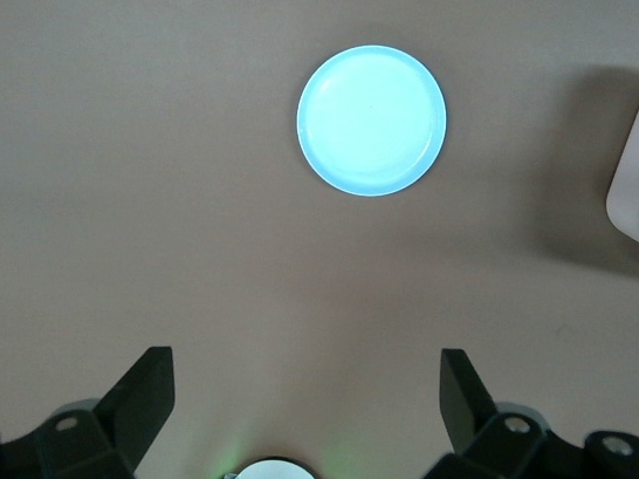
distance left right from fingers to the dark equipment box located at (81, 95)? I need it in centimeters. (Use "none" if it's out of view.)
none
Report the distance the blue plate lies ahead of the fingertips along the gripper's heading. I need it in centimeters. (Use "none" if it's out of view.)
about 42.5 centimeters
